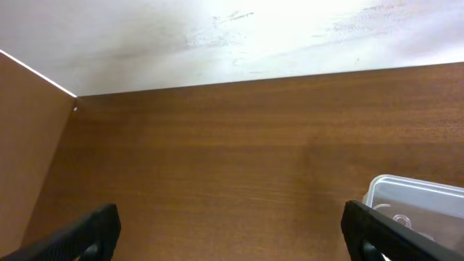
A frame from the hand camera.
[request] To get my fingers lined up with the container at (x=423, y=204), which way and how far do I move sideways?
A. 27.1cm right
B. 27.1cm left
[reply] A.
[request] how much further forward from the fingertips to the container
A. 9.4cm
B. 18.2cm
[reply] B.
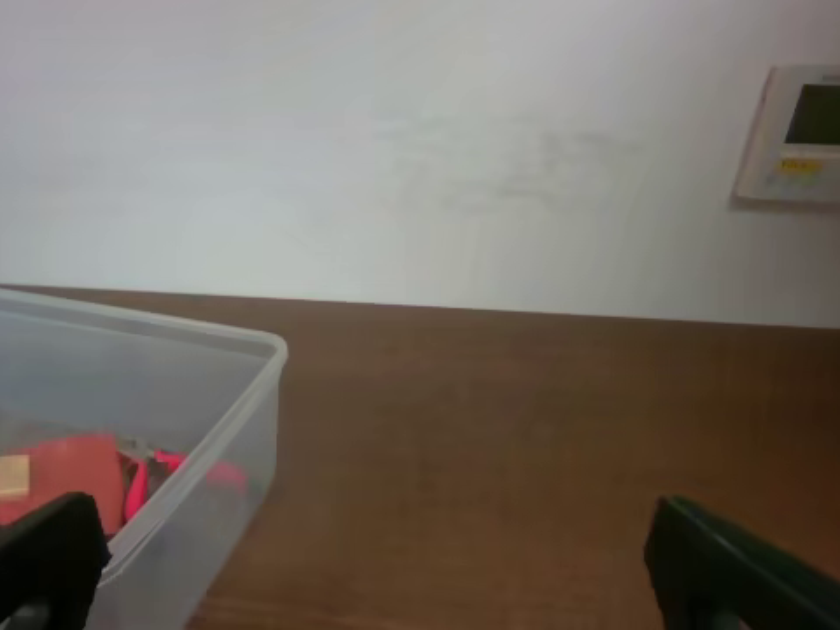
[request] To get my fingers lined up with the container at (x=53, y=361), which way and how far do I move sideways?
A. 22.4cm left
B. 22.4cm right
[reply] A.
[request] how much further forward from the fingertips to the container
A. 249.6cm
B. 119.4cm
C. 57.1cm
D. 27.3cm
[reply] D.
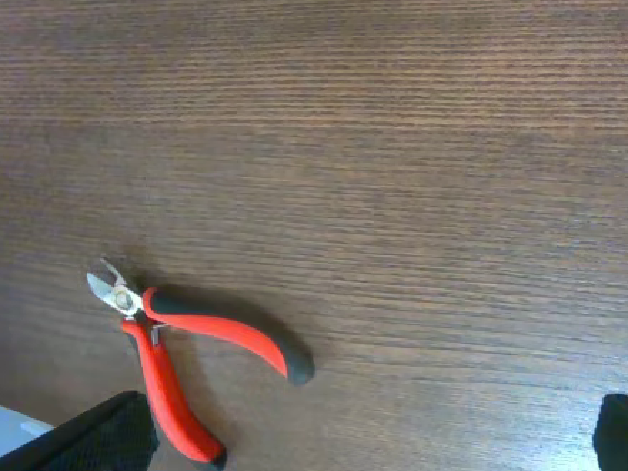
[request] To get my fingers lined up with the pliers, which way and how far do I move sideways?
A. 9.7cm left
B. 9.7cm right
[reply] A.
[request] how much further forward from the fingertips to the pliers
A. 6.3cm
B. 10.1cm
C. 4.0cm
[reply] B.
